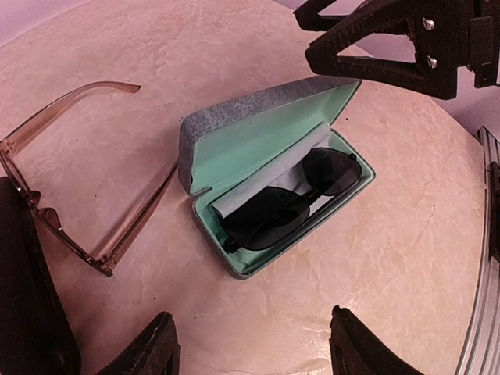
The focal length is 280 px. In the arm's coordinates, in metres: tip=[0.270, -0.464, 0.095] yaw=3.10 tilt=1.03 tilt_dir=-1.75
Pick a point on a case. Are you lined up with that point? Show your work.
Case: pixel (230, 138)
Where the gripper would land if lowered vertically: (225, 332)
Offset right in the image ≈ -0.008 m
Offset up in the image ≈ 0.104 m
Image right, in the arm's axes = (cos(yaw), sin(yaw)) = (cos(3.10), sin(3.10)) = (-0.999, 0.042)
Image up, in the arm's axes = (-sin(yaw), cos(yaw)) = (-0.042, -0.999)
Move = offset right * image right + offset up * image up = -0.008 * (-0.999, 0.042) + 0.104 * (-0.042, -0.999) = (0.004, -0.104) m
Target = tip + move = (0.270, -0.464) + (0.004, -0.104) = (0.274, -0.568) m
Distance to move = sqrt(0.004^2 + (-0.104)^2) = 0.104 m
Lined up (within 0.02 m)? 0.104 >= 0.02, so no
